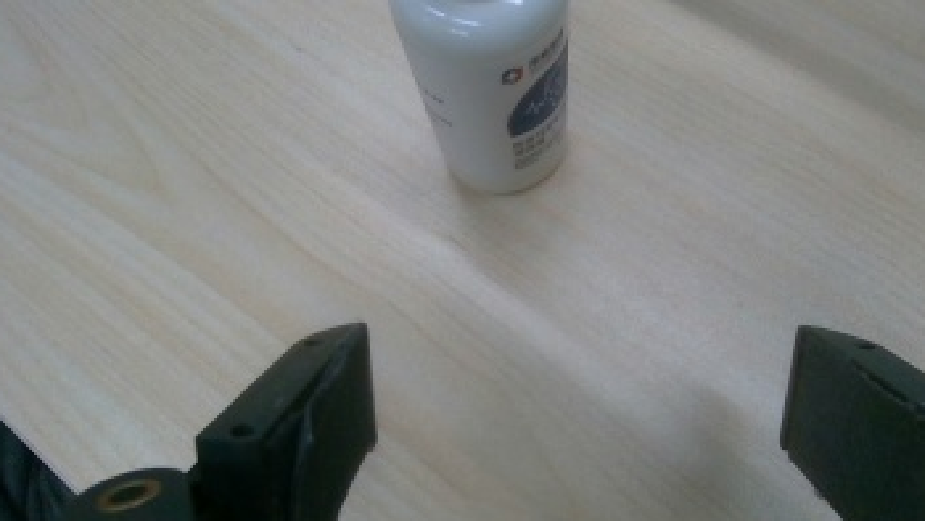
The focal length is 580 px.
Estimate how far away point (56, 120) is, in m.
0.153
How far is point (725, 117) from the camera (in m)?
0.141
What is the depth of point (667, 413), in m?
0.124
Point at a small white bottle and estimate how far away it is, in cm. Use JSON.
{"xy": [484, 46], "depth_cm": 9.1}
